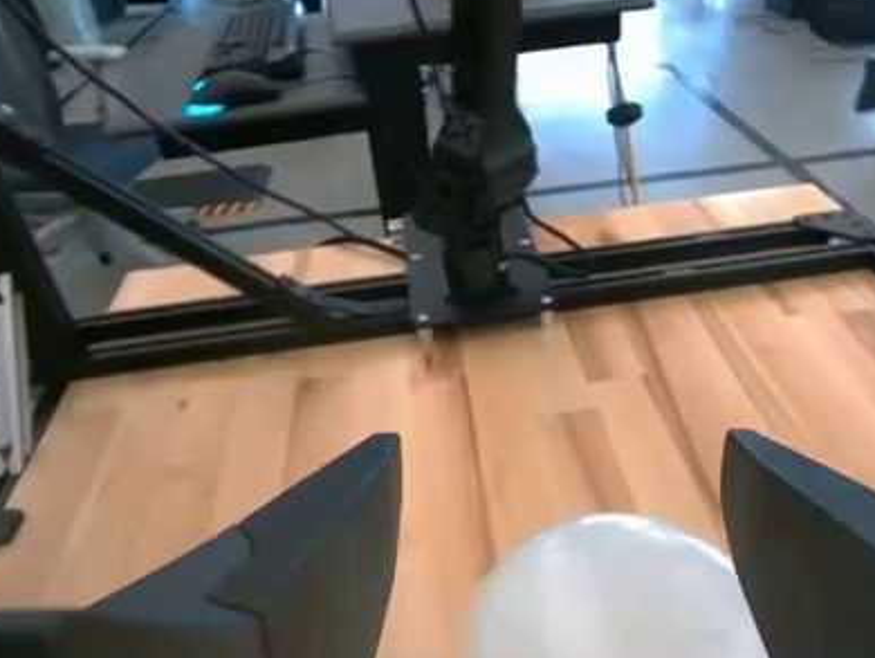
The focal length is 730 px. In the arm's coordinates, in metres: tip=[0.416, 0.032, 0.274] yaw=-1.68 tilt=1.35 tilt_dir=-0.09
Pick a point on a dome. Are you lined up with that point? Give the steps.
Dome: pixel (613, 614)
Spot straight below the gripper: below the image
Offset right in the image ≈ 0.015 m
Offset up in the image ≈ 0.054 m
Image right, in the arm's axes = (cos(yaw), sin(yaw)) = (cos(-1.68), sin(-1.68)) = (-0.109, -0.994)
Image up, in the arm's axes = (-sin(yaw), cos(yaw)) = (0.994, -0.109)
Move = offset right × image right + offset up × image up = 0.015 × (-0.109, -0.994) + 0.054 × (0.994, -0.109) = (0.052, -0.021) m
New position = tip + move = (0.416, 0.032) + (0.052, -0.021) = (0.468, 0.011) m
Distance to move = √(0.052² + (-0.021)²) = 0.056 m
Lined up (within 0.02 m)? 0.056 ≥ 0.02, so no
